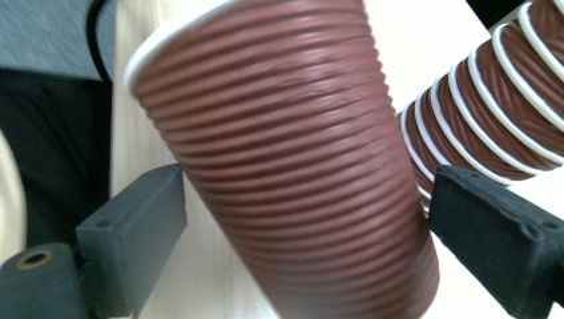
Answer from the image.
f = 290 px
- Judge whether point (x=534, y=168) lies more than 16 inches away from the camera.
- no
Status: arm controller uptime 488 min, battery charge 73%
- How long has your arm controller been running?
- 488 min
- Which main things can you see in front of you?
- two ribbed brown cups, gripper fingers
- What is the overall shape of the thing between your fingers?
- It is a tapered cylinder that gets narrower away from its white rim.
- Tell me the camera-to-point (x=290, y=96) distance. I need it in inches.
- 2.9 inches
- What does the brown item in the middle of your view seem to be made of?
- It seems to be made of paper or thin card.
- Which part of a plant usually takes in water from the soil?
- the roots
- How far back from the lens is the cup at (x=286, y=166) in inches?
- 3.1 inches
